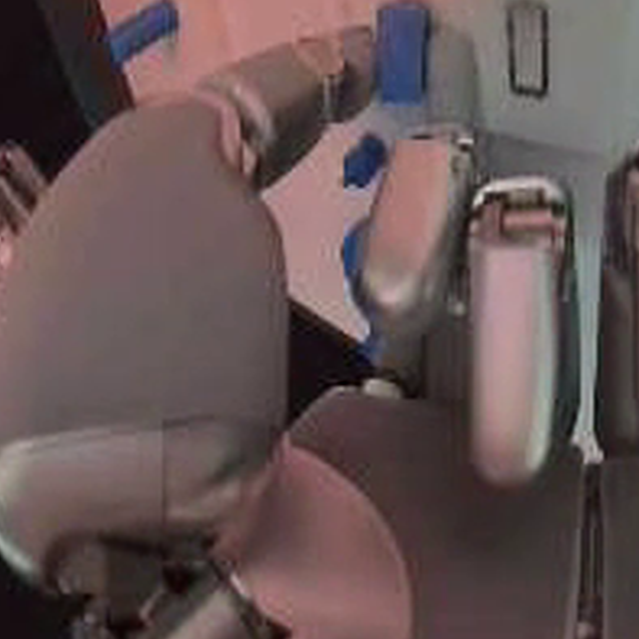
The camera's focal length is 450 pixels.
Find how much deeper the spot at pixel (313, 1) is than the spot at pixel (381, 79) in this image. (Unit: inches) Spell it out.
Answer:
One inch
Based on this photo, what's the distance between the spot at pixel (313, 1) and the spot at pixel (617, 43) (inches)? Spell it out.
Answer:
Four inches
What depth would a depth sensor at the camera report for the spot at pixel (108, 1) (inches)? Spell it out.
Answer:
Ten inches
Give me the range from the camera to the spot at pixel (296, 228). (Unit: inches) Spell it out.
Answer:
Ten inches
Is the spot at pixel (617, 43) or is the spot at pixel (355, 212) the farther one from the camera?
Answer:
The spot at pixel (355, 212)
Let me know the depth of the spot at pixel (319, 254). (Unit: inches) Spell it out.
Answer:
Ten inches
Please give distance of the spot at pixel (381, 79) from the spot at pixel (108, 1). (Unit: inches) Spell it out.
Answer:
Nine inches
